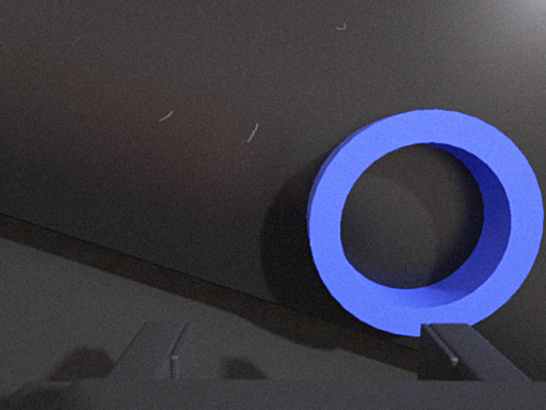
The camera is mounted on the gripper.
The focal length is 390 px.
1. what depth is the surface at (404, 361) at
Answer in inches.
9.8 in
2. From this vantage point, how far off is the surface at (30, 303) (inches)?
7.1 in
3. Can you tell how far the surface at (217, 115) is from the camera (inches)?
7.6 in
4. What's the camera's distance to the surface at (14, 67) (inches)?
7.6 in
5. please estimate depth for the surface at (410, 58)
Answer in inches.
7.4 in
6. how far away is the surface at (124, 51) from the camera in this shot
Answer in inches.
7.5 in
